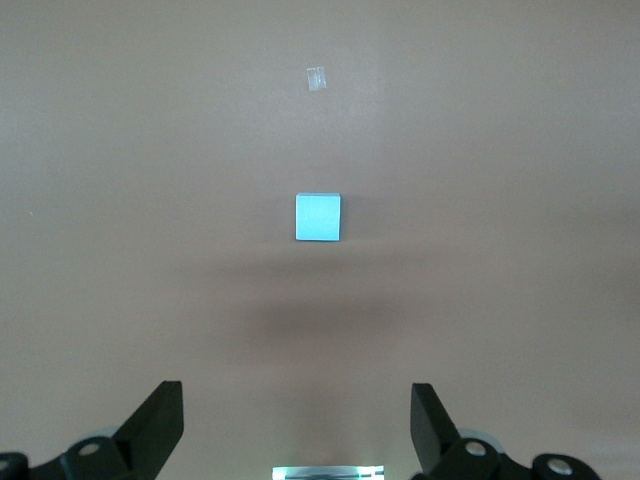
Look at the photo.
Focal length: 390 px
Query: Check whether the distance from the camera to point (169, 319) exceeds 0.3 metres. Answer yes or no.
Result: yes
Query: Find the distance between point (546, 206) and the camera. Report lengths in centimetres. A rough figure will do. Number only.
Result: 58
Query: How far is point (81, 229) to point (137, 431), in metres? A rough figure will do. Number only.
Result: 0.58
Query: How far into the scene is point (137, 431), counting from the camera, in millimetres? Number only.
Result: 115
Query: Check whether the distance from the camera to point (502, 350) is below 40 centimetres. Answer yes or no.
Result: no
